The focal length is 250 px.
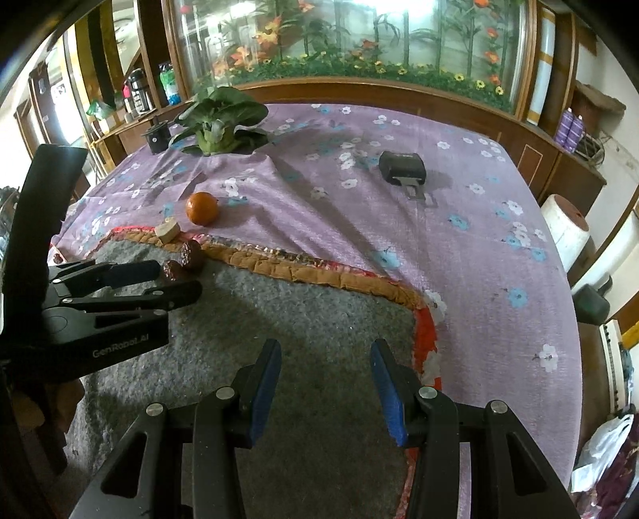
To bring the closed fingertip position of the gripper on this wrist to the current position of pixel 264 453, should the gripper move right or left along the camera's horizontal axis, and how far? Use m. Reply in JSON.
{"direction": "left", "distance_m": 0.034}

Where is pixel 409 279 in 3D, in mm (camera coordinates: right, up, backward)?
(66, 4, -178)

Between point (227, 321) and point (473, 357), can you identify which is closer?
point (473, 357)

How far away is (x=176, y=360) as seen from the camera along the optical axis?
0.480ft

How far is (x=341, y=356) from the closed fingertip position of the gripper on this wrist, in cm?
2.0

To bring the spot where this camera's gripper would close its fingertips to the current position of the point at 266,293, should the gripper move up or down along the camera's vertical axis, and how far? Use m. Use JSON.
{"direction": "up", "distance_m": 0.030}

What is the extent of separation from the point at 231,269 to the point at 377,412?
14.6 cm

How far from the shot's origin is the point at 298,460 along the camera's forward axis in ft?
0.366

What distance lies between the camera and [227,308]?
0.168m

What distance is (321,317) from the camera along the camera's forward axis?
0.160 metres

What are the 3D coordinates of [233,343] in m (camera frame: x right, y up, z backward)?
(-0.059, -0.039, -0.153)

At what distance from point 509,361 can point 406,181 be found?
206mm

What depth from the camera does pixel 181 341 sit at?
154mm

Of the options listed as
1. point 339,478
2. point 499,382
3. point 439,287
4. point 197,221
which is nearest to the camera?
point 339,478

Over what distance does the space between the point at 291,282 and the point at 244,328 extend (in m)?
0.046

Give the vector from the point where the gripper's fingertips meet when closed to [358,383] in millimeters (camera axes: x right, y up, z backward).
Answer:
(20, -21, -5)

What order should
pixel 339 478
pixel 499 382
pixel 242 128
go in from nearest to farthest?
pixel 339 478, pixel 499 382, pixel 242 128

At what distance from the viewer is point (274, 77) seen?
0.885 metres

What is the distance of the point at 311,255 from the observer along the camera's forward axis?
0.623 feet

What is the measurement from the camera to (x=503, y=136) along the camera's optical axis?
785 mm

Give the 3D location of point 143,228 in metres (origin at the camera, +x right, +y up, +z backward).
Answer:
(-0.203, 0.063, -0.222)

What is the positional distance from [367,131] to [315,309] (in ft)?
1.127

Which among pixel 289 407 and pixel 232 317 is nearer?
pixel 289 407

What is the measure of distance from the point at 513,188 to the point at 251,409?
0.387 meters

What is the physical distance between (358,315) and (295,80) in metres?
1.218

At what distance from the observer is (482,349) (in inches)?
5.62

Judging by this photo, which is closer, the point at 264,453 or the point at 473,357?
the point at 264,453
